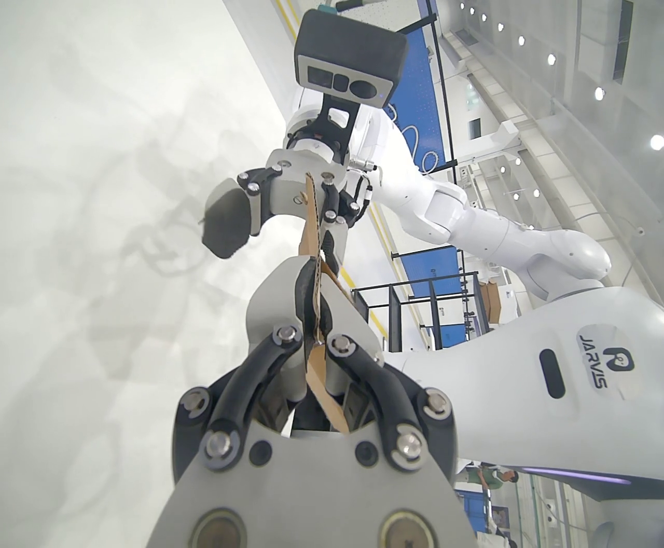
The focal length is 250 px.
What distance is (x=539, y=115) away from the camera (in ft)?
13.43

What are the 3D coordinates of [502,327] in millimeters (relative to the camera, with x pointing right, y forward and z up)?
(347, 452, -91)

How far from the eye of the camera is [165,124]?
0.29m

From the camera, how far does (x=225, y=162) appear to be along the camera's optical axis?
375 millimetres

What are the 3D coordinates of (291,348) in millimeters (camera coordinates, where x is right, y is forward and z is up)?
(-8, 82, -23)

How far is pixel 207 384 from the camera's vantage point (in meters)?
0.29

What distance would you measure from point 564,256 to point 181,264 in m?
0.62

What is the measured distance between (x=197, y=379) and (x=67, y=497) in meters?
0.14

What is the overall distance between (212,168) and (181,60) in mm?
151

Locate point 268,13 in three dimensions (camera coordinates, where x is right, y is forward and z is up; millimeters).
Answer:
(-393, 1870, 2148)

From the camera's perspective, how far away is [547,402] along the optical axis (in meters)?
0.32

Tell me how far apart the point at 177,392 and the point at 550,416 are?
47.6cm

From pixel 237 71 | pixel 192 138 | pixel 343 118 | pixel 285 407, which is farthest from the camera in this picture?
pixel 237 71

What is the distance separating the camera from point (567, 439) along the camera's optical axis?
0.953 feet

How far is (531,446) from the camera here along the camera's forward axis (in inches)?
13.03

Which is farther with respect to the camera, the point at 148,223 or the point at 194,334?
the point at 194,334

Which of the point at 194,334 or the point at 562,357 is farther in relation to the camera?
the point at 562,357

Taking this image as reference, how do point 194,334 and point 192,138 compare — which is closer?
point 194,334

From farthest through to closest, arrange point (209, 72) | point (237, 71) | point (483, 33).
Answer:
point (483, 33)
point (237, 71)
point (209, 72)

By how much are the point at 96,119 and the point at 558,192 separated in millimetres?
5635

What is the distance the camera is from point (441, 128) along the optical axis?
2717mm

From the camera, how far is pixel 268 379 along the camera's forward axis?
77mm

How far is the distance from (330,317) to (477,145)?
6202 mm
